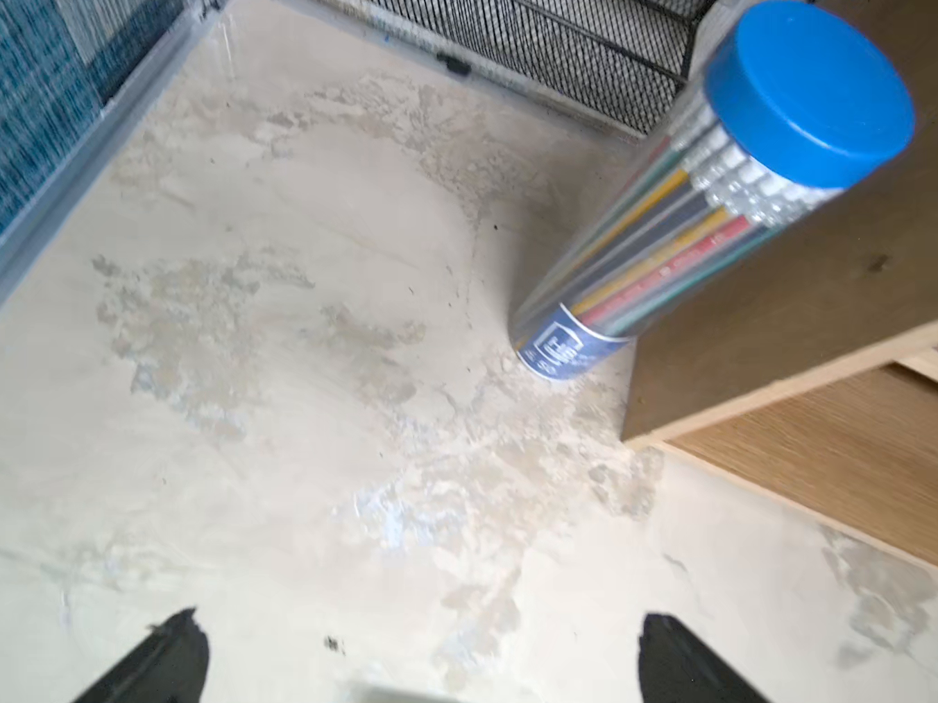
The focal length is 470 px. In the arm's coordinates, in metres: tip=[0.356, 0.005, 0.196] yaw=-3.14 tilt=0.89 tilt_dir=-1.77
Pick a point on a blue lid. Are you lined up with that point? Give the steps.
Blue lid: pixel (810, 95)
Going straight down, the gripper lands at: (351, 602)
Gap right in the picture ≈ 0.121 m
Gap up in the picture ≈ 0.147 m
Picture right, in the arm's axes = (cos(yaw), sin(yaw)) = (cos(-3.14), sin(-3.14)) = (-1.000, -0.002)
Picture up, in the arm's axes = (-sin(yaw), cos(yaw)) = (0.002, -1.000)
Move = gap right × picture right + gap up × picture up = 0.121 × (-1.000, -0.002) + 0.147 × (0.002, -1.000) = (-0.121, -0.147) m
New position = tip + move = (0.356, 0.005) + (-0.121, -0.147) = (0.235, -0.142) m
Distance to move = √((-0.121)² + (-0.147)²) = 0.190 m
Lined up (within 0.02 m)? 0.190 ≥ 0.02, so no
